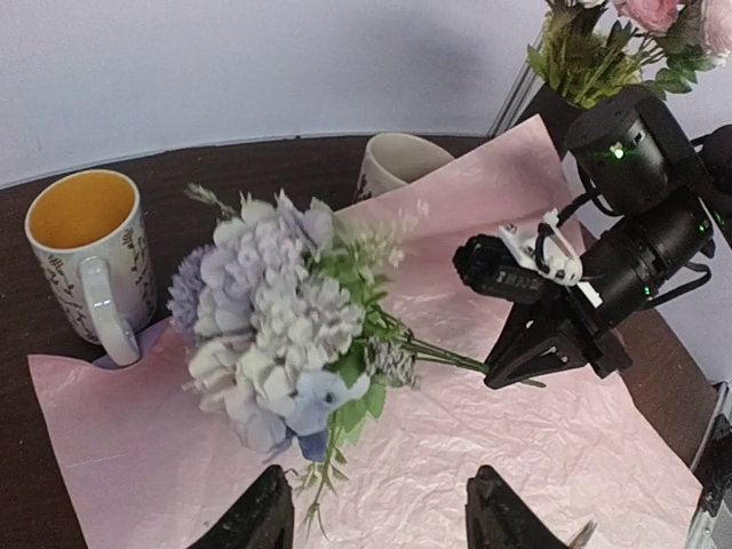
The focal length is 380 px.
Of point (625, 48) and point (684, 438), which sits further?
point (684, 438)

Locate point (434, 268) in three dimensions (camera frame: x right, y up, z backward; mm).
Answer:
(55, 17, -359)

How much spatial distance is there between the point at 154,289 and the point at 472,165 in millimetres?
286

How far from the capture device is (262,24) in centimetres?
40.7

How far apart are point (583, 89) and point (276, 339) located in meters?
0.458

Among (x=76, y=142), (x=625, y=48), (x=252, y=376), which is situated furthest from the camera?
(x=76, y=142)

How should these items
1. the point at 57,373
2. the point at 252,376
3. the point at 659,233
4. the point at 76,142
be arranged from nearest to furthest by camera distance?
1. the point at 252,376
2. the point at 659,233
3. the point at 57,373
4. the point at 76,142

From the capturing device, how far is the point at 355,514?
248 mm

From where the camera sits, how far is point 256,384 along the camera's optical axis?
0.135m

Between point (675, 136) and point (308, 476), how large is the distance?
1.083 feet

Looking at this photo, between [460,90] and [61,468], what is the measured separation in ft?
2.656

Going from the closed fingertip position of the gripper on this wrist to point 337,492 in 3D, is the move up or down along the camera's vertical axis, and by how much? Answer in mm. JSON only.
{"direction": "down", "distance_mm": 99}

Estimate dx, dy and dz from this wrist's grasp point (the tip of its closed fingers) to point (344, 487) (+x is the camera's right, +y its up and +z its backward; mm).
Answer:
(-24, -97, -166)

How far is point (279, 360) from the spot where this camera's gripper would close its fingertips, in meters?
0.062

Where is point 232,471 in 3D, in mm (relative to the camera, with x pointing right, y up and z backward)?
(-103, -134, -243)

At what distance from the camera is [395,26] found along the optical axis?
50.4 centimetres

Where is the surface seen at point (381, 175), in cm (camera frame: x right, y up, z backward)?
(0.5, 8.8, -29.8)

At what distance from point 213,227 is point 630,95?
39.5 cm

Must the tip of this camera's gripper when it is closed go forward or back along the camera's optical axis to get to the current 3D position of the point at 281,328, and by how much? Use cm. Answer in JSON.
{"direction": "forward", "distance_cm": 4.5}

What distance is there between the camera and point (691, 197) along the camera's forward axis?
7.25 inches

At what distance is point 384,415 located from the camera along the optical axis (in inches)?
12.14

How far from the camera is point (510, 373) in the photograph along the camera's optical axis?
0.273m

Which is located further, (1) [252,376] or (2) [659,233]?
(2) [659,233]

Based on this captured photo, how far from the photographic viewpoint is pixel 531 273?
0.655ft

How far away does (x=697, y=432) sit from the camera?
1.305 feet

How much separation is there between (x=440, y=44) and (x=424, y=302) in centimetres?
47.8
